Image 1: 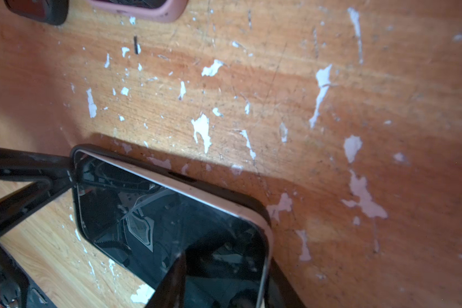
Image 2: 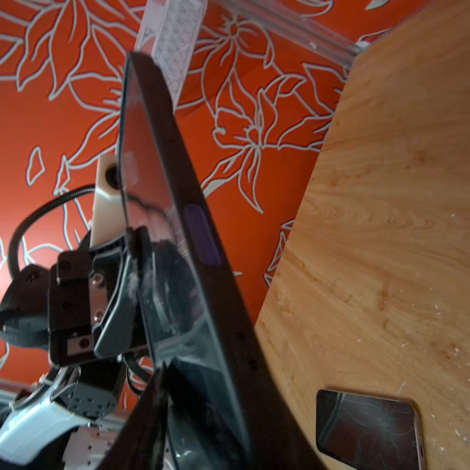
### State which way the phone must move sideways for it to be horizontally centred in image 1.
right

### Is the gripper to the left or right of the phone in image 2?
left

